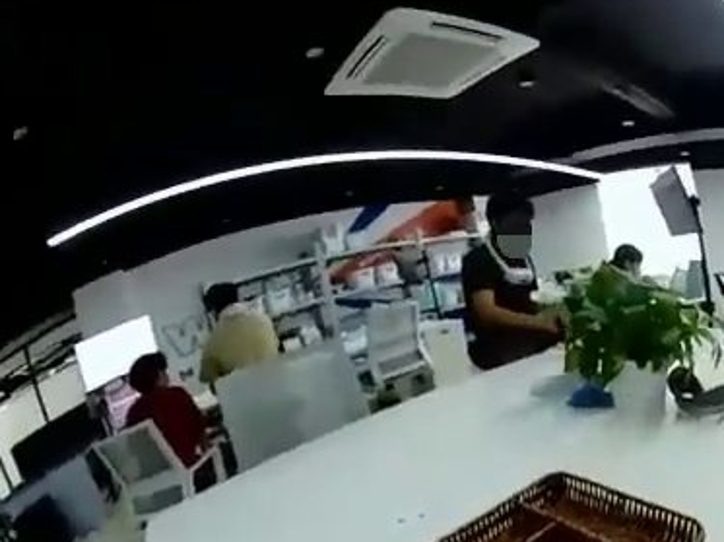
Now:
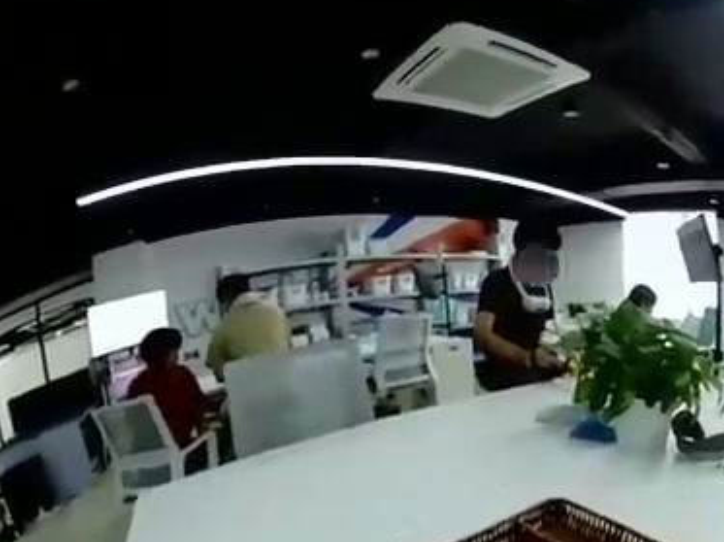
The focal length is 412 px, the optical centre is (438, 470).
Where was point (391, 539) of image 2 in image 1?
[394, 533]
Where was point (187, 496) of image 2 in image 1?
[196, 514]
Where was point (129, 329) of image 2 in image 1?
[118, 359]
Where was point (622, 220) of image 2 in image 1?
[596, 182]
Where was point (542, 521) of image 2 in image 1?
[543, 497]
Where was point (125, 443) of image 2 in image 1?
[131, 471]
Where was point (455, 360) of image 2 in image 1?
[447, 342]
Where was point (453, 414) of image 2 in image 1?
[448, 398]
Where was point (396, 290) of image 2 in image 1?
[381, 281]
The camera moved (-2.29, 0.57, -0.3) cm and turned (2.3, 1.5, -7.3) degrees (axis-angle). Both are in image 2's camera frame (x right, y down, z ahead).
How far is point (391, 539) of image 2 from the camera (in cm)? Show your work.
Match in image 1: (394, 533)
Lens distortion: small
With the camera's turn undone = (394, 533) rotated by (-2.3, -1.5, 7.3) degrees = (374, 543)
Disparity in x = 374 − 391 = -17 px
Pixels from centre = 374 − 438 = -64 px
Depth = (focal length × move right − pixels from centre × move ahead) ÷ disparity = (412 × (-2.29) − (-64) × (-0.3)) ÷ (-17) = (-943.48 − 19.2) ÷ (-17) = -962.68 ÷ (-17) = 56.6 cm
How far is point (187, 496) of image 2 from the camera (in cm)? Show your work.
Match in image 1: (196, 514)
Lens distortion: too large to triangulate
Estimated depth ≈ 72.2 cm
